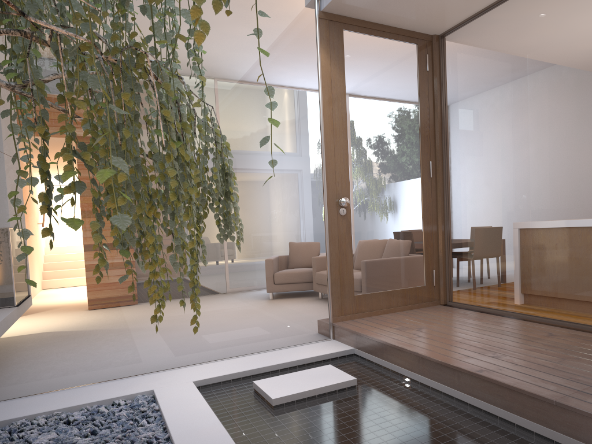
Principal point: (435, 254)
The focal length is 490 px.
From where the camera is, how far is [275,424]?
2407 millimetres

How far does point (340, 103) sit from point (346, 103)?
5 cm

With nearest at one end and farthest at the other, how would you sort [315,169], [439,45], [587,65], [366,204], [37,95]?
[37,95]
[587,65]
[315,169]
[366,204]
[439,45]

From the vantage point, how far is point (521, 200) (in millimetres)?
3699

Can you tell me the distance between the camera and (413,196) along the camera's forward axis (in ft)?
14.3

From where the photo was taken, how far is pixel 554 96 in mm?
3374

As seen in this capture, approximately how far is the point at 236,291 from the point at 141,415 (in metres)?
1.13

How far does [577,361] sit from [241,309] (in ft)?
7.79

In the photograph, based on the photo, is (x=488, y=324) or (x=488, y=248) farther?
(x=488, y=248)

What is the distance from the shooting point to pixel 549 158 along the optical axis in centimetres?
345

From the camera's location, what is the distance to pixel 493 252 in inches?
157

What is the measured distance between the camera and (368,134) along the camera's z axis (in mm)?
4079

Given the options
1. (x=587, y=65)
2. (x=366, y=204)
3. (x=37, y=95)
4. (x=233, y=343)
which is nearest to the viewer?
(x=37, y=95)

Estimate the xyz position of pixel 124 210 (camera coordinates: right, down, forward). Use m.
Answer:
(-0.66, -0.09, 1.04)

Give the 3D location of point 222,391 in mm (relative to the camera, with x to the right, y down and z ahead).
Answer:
(-1259, 828, 2943)

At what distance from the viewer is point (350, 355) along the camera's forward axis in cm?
362

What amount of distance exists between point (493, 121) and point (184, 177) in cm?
309

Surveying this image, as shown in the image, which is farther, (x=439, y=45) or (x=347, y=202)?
(x=439, y=45)

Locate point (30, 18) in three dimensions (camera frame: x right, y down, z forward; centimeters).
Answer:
(-66, -38, 79)

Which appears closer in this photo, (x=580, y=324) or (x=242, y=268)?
(x=580, y=324)

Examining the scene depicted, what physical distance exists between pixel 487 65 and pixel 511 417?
2822 mm

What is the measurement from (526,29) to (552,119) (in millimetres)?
730

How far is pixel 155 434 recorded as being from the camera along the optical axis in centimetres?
229
